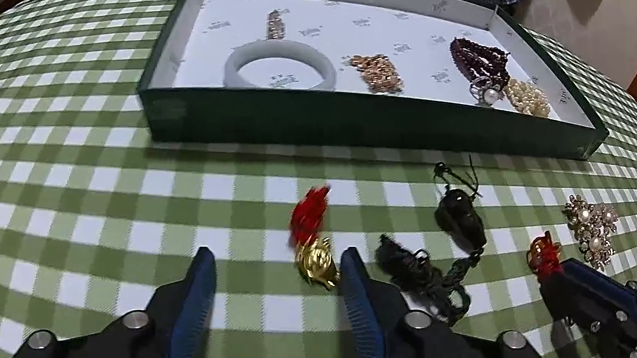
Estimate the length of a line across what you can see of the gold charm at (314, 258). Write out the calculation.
Real size ≈ 1.8 cm
Edges: (309, 240), (321, 283)
Size in pixels = √((321 − 309)² + (283 − 240)²) = 45 px
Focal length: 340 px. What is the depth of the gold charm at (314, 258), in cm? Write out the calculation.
Distance from the camera = focal length × real size / size in pixels = 340 × 1.8 / 45 = 13.6 cm
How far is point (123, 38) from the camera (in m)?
0.23
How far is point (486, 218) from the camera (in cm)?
15.1
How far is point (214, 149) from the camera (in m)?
0.17
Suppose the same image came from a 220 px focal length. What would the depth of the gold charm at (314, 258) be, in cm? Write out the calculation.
Distance from the camera = focal length × real size / size in pixels = 220 × 1.8 / 45 = 8.8 cm
